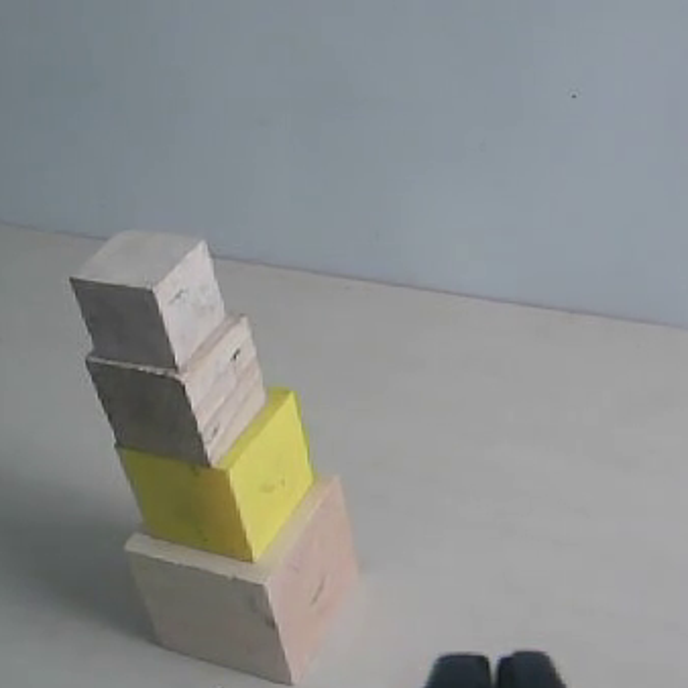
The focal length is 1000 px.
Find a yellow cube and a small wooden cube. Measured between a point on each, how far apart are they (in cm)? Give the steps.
Yellow cube: at (228, 507), depth ~ 45.6 cm
Small wooden cube: at (188, 416), depth ~ 42.1 cm
Offset across the image ~ 4.1 cm
Depth offset = 45.6 - 42.1 = 3.5 cm
Distance = sqrt(offset across the image**2 + depth offset**2) = sqrt(4.1**2 + 3.5**2) = 5.4 cm
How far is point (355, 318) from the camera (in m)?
0.763
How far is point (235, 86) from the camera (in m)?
0.726
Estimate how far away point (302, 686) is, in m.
0.519
